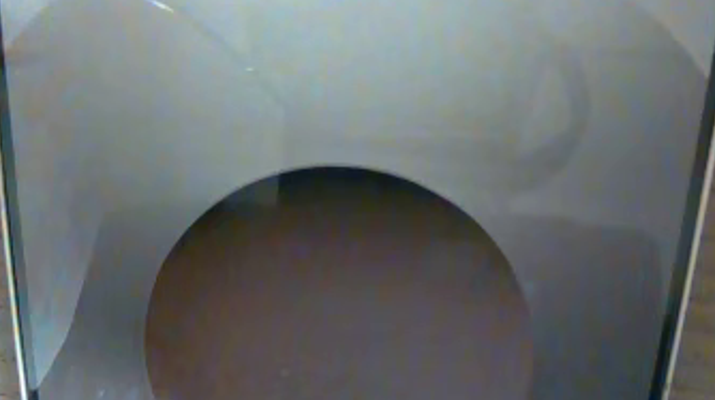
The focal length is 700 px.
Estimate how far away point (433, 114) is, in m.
0.073
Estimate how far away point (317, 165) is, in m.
0.075
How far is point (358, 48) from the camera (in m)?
0.072
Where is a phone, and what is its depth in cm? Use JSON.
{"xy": [358, 84], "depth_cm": 7.2}
